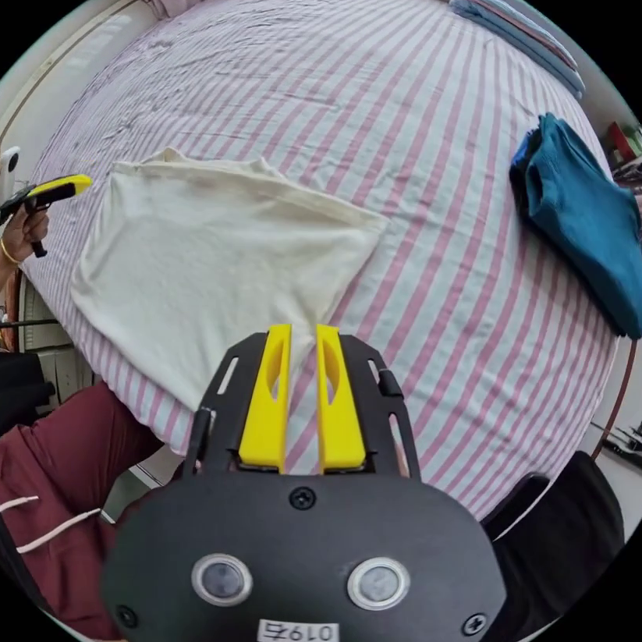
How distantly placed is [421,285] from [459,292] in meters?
0.04

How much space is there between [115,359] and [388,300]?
411mm

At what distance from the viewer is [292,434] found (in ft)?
0.74

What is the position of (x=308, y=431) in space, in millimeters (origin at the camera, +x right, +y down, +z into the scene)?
(-13, 124, 226)

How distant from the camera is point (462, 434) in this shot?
201 mm

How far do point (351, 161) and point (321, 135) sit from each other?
0.06m

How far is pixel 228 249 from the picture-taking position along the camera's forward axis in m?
0.23

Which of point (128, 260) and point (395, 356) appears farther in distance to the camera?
point (128, 260)

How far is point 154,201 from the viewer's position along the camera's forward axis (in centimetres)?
23.3

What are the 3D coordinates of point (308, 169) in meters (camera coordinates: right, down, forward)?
(-0.012, -0.176, 0.220)

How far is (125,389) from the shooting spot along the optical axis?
0.817 ft

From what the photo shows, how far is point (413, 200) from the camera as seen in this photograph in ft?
0.69

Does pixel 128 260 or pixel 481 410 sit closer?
pixel 481 410

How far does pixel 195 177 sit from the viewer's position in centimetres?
22.2

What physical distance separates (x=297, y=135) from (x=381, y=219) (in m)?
0.16

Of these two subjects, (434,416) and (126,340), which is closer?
(434,416)

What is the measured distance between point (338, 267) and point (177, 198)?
0.24 m

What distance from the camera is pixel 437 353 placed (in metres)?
0.21

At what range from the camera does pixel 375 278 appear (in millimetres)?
216

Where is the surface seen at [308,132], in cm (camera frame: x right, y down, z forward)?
(-1.1, -24.1, 21.9)

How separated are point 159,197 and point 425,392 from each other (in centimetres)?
42.4
